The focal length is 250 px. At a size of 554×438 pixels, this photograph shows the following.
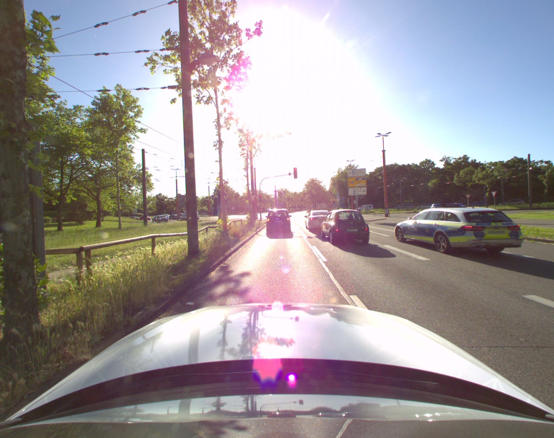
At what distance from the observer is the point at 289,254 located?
8477mm

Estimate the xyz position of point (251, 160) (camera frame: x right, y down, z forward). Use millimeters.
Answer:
(-2174, -4943, 20865)

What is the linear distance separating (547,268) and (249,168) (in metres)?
18.5

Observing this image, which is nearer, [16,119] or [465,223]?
[16,119]

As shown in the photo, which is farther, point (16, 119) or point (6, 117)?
point (16, 119)

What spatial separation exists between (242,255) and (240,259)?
796 mm

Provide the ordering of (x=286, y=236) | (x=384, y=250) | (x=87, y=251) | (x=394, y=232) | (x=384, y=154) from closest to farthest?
(x=87, y=251)
(x=384, y=250)
(x=286, y=236)
(x=394, y=232)
(x=384, y=154)

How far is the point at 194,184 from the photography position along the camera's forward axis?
299 inches

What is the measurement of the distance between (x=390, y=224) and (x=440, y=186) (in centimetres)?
6188

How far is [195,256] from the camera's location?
7.59 m

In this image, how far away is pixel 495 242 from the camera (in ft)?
21.7

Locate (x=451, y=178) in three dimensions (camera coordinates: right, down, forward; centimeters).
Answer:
(5438, -1238, 7681)

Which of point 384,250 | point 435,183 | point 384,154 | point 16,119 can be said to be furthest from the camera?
point 435,183

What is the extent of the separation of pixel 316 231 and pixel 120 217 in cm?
1778

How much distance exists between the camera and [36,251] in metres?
2.66

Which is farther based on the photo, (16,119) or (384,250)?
(384,250)

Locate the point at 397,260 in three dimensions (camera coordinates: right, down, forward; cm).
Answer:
(354, 118, 731)

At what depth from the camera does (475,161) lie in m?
65.9

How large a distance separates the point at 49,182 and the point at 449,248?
968 centimetres

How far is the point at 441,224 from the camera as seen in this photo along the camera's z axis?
27.0 feet

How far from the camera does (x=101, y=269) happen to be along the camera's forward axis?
178 inches

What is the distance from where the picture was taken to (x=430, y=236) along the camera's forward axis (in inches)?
349

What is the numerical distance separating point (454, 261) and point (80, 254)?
351 inches
